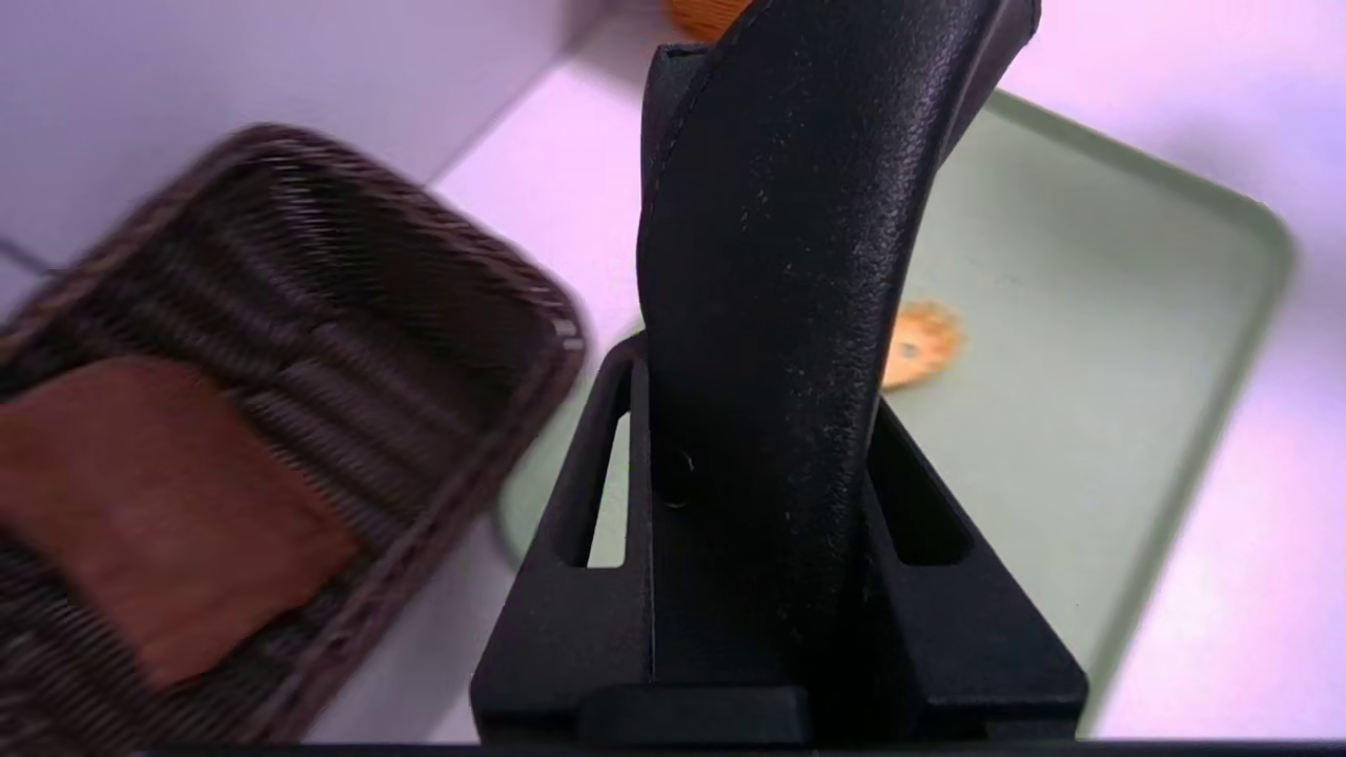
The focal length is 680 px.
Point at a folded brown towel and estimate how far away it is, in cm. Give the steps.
Position in the image: (168, 504)
Edges: (43, 383), (267, 621)
Size in the image = √((267 - 43)² + (621 - 383)²) = 327 px
True size ≈ 12.1 cm
Distance from the camera = focal length · true size / size in the image = 680 · 12.1 / 327 = 25.2 cm
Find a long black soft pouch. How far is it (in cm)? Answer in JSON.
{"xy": [789, 263], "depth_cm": 8.0}
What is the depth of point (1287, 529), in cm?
31.2
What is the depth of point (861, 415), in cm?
8.0
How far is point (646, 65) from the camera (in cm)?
44.6
